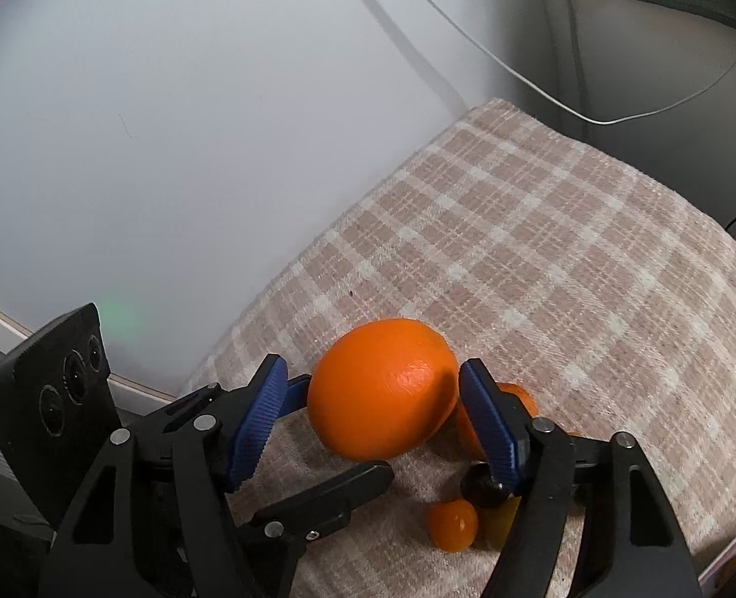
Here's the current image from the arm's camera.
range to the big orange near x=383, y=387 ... 11.8 centimetres.
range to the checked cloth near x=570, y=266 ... 15.4 centimetres.
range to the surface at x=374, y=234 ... 22.9 centimetres.
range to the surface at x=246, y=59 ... 13.9 centimetres.
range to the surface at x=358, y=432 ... 11.9 centimetres.
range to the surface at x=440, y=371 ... 12.4 centimetres.
